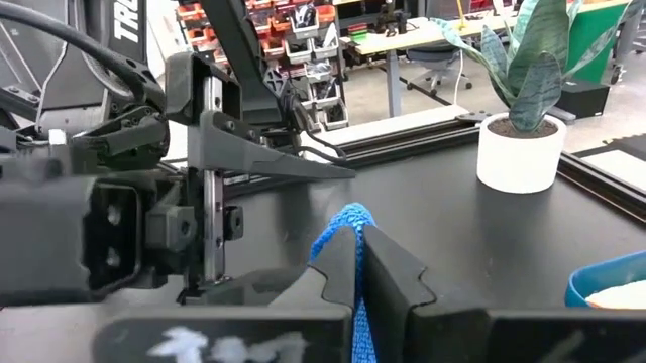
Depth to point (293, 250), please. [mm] Roughly 384mm.
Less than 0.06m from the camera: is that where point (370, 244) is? No.
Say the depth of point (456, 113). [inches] Roughly 24.8in.
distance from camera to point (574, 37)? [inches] Roughly 97.0in.
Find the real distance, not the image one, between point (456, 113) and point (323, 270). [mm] Roughly 632mm.
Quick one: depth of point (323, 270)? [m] Roughly 0.072m.
